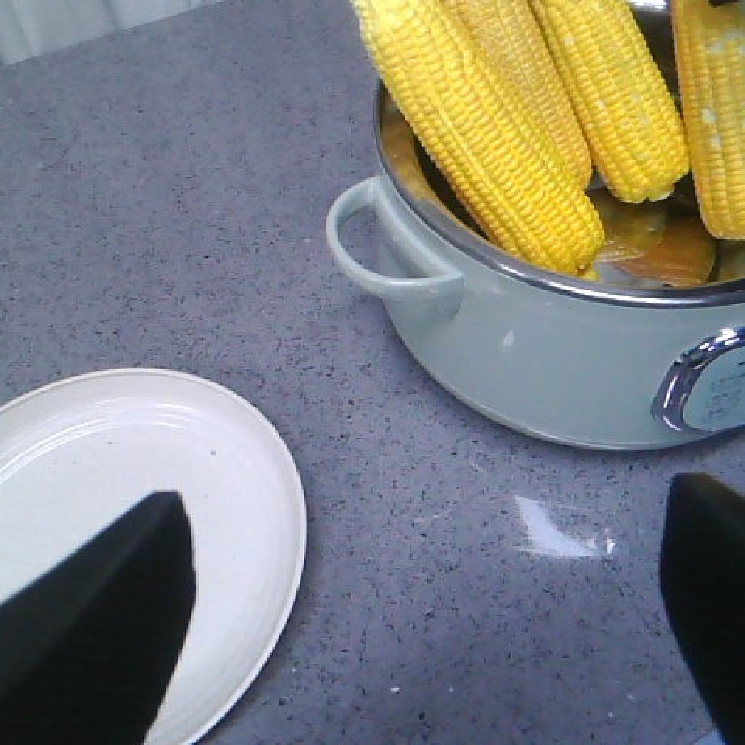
Need the left-right offset of the corn cob at column 618, row 92 wrt the fingertips.
a: right 10.3 cm b: left 10.3 cm
a
Estimate the left/right move needed to align the gripper with the white plate at column 56, row 464.
a: left 18.6 cm b: right 18.6 cm
a
